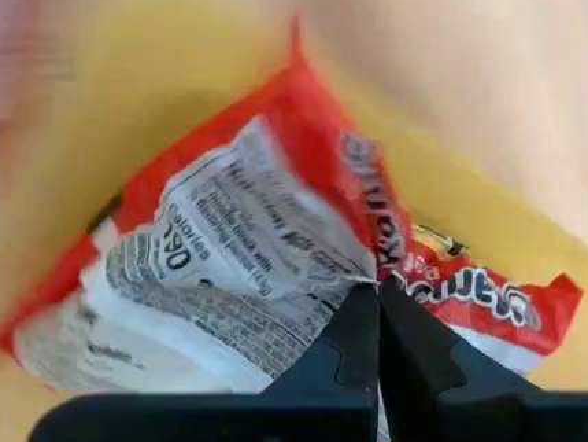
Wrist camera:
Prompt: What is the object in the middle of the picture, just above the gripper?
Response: It is a crumpled red and white snack or candy wrapper.

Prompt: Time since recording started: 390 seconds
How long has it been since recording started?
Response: 390 seconds

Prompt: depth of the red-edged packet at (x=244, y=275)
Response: 12cm

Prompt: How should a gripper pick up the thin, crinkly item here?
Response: Pinch a raised fold gently

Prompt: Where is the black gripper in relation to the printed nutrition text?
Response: Below and to the right of it

